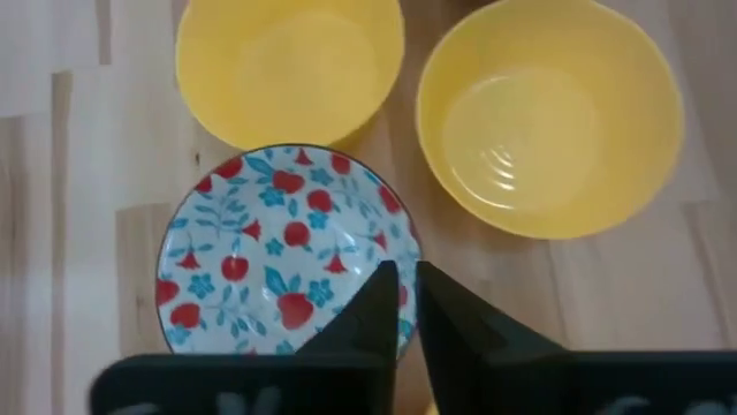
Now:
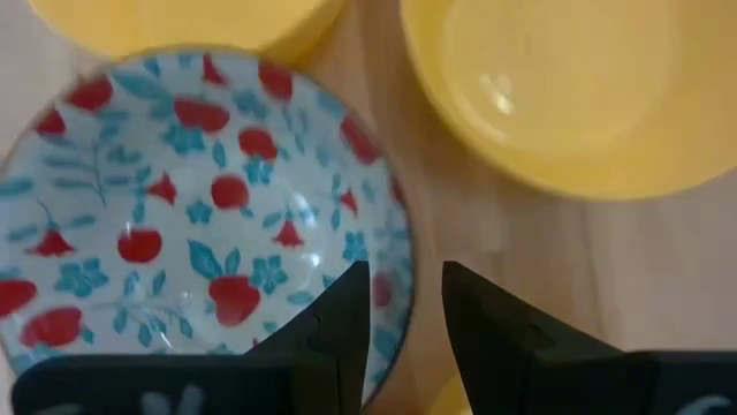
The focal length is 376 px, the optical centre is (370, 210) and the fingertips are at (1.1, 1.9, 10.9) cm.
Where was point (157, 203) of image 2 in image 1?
[248, 239]
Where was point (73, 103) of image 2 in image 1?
[219, 174]
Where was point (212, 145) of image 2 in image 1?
[289, 202]
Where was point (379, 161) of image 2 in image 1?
[402, 212]
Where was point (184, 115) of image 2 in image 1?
[277, 182]
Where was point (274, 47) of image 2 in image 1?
[337, 143]
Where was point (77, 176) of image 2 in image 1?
[209, 219]
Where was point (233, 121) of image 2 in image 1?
[305, 187]
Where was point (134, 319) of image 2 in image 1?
[228, 319]
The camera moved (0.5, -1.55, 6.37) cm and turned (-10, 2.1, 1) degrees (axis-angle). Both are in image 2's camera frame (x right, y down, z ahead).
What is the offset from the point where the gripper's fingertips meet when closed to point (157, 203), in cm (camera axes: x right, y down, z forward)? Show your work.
Same point in image 1: (248, 239)
Lens distortion: small
With the camera's turn undone = (248, 239) rotated by (10, -2.1, -1) degrees = (232, 175)
Parallax in x = 232 - 157 = 75 px
Pixels from centre = 232 - 370 = -138 px
Depth = (focal length · move right - pixels from centre · move ahead) / parallax = (376 · 0.5 - (-138) · 6.37) / 75 = (188 - (-879.06)) / 75 = 1067.06 / 75 = 14.2 cm
Right of the camera = (x - centre x) · depth / focal length = (157 - 370) · 14.2 / 376 = -8.0 cm
Down from the camera = (y - centre y) · depth / focal length = (203 - 210) · 14.2 / 376 = -0.3 cm
Offset = (right, down, depth) - fingertips = (-8.0, -0.3, 14.2) - (1.1, 1.9, 10.9) = (-9.1, -2.2, 3.3) cm
Between the fingers? no
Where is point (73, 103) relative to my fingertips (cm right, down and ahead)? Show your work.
Same point in image 1: (219, 174)
Lens distortion: small
With the camera's turn undone = (219, 174) rotated by (10, -2.1, -1) degrees = (196, 108)
Parallax in x = 196 - 73 = 123 px
Pixels from centre = 196 - 370 = -174 px
Depth = (focal length · move right - pixels from centre · move ahead) / parallax = (376 · 0.5 - (-174) · 6.37) / 123 = (188 - (-1108.38)) / 123 = 1296.38 / 123 = 10.5 cm
Right of the camera ≈ -8.4 cm
Down from the camera ≈ -3.1 cm
Offset = (right, down, depth) - fingertips = (-8.4, -3.1, 10.5) - (1.1, 1.9, 10.9) = (-9.5, -5.0, -0.4) cm
Between the fingers? no
